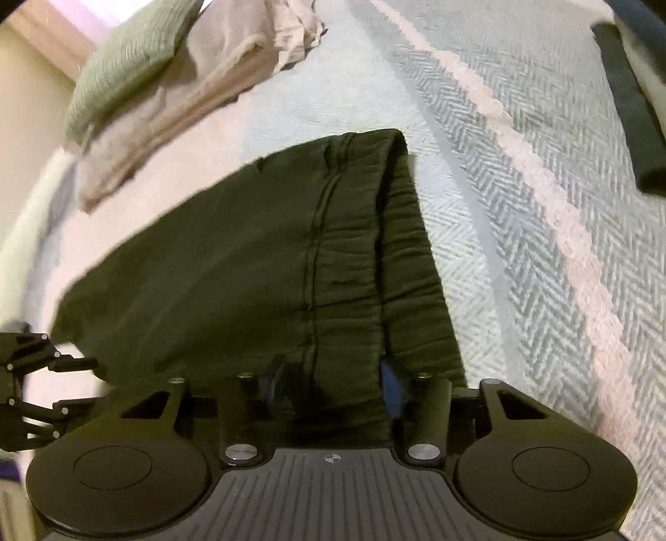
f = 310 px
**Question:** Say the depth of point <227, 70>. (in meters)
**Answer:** I'd say 0.410 m.

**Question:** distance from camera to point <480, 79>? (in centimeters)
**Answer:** I'd estimate 18.7 cm.

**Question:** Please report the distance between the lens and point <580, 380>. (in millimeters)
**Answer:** About 93 mm from the camera.

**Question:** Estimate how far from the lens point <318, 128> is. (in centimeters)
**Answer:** Looks like 24.9 cm.

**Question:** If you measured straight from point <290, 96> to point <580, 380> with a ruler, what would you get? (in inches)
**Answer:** 14.5 in or so.

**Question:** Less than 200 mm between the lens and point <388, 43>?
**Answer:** No.

